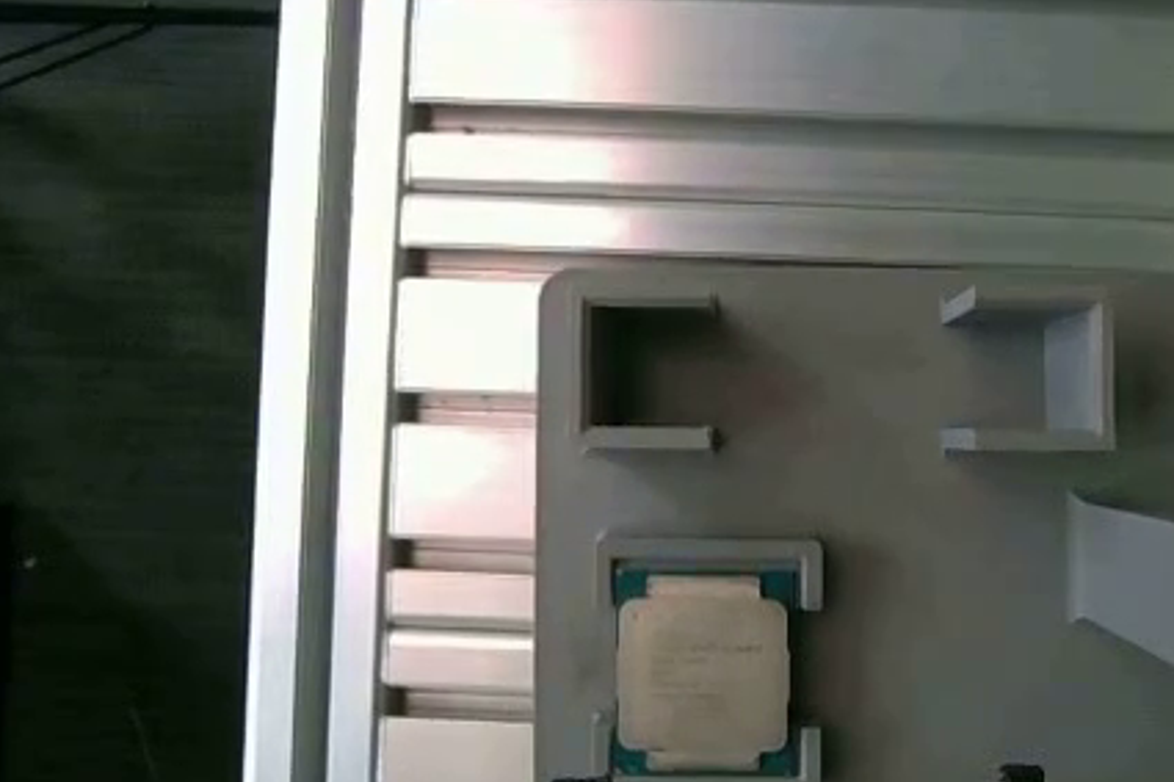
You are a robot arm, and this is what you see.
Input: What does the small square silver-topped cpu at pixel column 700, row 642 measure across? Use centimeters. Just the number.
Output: 4.3
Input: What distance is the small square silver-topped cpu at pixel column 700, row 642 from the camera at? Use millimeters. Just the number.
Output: 274
